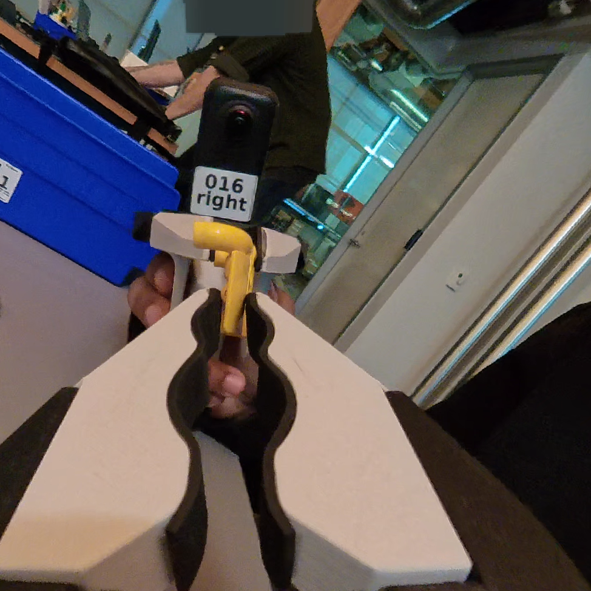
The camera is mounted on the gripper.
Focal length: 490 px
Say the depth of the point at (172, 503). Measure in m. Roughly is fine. The camera is 0.07 metres from the point at (172, 503).
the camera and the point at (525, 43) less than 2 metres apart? no
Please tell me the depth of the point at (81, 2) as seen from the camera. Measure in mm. Roughly 2170 millimetres from the viewpoint.
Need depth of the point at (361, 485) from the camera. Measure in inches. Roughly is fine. It's 3 inches away.
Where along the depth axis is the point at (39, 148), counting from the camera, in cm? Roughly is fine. Depth: 38 centimetres.
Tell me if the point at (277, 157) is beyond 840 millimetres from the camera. yes
